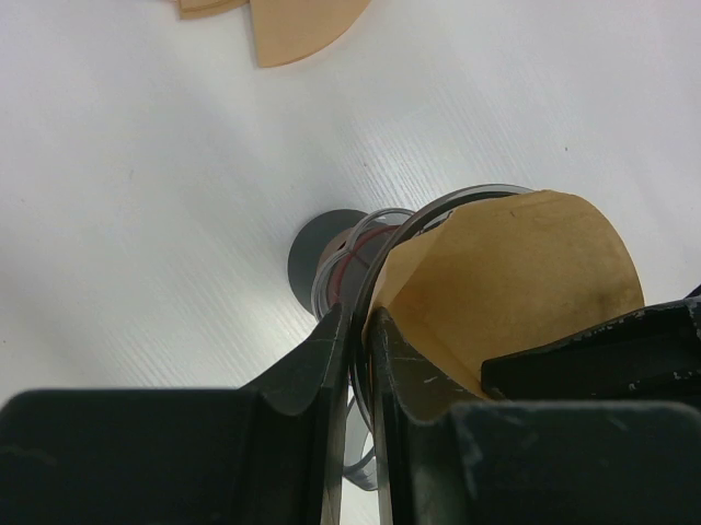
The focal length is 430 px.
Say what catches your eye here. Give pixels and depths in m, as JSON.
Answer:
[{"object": "brown paper coffee filter", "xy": [514, 286], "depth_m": 0.172}]

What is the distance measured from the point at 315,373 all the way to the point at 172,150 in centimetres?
26.7

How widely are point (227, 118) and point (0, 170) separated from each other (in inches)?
5.87

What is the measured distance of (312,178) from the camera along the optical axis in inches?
13.01

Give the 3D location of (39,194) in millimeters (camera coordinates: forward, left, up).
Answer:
(283, 212, 46)

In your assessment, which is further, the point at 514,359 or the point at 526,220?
the point at 514,359

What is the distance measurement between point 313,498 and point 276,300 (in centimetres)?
27.2

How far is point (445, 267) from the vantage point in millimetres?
175

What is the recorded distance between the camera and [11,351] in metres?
0.29

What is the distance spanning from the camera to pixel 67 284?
0.29 metres

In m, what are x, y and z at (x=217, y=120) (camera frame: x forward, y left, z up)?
(0.308, 0.100, 0.103)

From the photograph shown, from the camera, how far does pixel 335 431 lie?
9.5 cm

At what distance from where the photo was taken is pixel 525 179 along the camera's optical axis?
381 millimetres

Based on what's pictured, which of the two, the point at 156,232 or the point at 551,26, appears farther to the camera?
the point at 551,26

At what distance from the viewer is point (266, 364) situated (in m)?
0.34

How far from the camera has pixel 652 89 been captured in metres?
0.41

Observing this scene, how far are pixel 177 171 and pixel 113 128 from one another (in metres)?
0.05

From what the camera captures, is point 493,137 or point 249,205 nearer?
point 249,205
